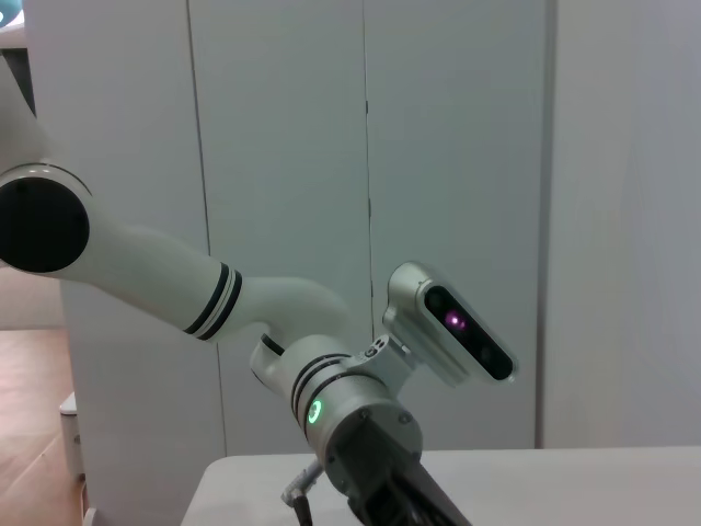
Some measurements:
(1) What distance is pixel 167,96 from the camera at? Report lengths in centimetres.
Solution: Roughly 134.1 cm.
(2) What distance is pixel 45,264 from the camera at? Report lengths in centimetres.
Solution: Roughly 45.4 cm.
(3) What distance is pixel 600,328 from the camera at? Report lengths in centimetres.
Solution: Roughly 103.0 cm.
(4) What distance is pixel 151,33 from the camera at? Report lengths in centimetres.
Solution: Roughly 130.9 cm.
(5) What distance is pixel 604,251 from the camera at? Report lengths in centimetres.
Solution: Roughly 100.3 cm.
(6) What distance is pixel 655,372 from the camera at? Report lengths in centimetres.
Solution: Roughly 85.3 cm.
